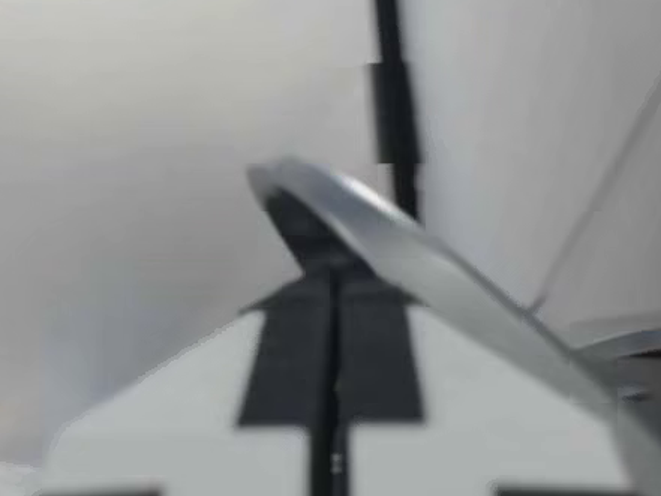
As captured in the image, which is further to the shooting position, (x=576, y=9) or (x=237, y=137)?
(x=237, y=137)

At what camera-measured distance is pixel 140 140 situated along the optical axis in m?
0.824

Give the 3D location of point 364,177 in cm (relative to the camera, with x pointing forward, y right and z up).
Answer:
(77.0, 2.8, 5.6)

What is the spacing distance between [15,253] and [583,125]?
0.540 meters

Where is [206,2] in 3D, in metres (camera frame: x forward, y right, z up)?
(0.777, -0.100, 0.197)

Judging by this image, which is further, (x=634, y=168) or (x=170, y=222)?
(x=170, y=222)

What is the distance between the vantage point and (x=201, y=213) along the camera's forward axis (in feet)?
2.706

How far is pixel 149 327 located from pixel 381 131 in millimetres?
289

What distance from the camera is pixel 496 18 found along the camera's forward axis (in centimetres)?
65.7

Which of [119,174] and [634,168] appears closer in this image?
[634,168]

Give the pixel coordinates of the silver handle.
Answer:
(420, 261)

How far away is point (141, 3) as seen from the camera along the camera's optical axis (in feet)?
2.604

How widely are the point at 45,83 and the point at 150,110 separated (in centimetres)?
10.2

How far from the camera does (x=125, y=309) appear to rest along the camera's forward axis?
87.3cm

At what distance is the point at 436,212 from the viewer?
74.7 centimetres

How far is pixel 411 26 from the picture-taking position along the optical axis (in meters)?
0.722

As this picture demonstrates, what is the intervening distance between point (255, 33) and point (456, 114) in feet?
0.589

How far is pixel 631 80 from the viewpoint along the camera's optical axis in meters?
0.585
